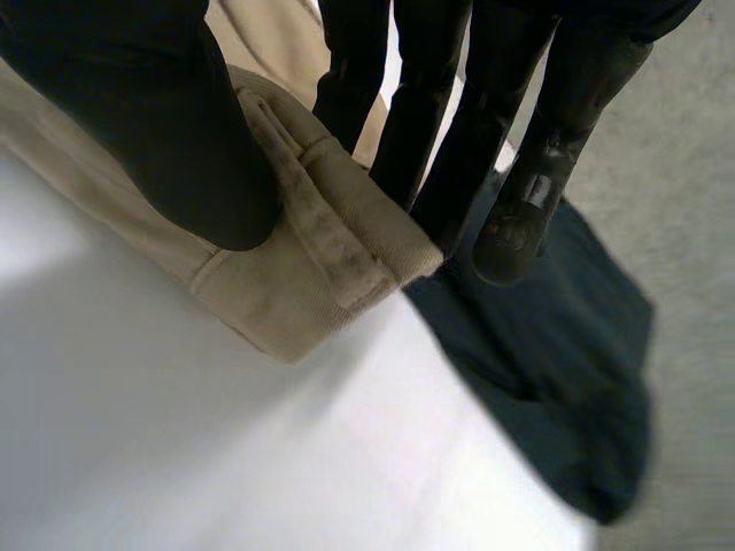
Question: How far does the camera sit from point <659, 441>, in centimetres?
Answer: About 72.8 centimetres

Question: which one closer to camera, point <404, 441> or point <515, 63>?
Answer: Point <515, 63>

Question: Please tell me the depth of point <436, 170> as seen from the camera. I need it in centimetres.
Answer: About 12.8 centimetres

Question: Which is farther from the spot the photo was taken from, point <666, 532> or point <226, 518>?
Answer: Point <666, 532>

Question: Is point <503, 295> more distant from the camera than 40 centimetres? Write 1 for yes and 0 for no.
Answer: 0

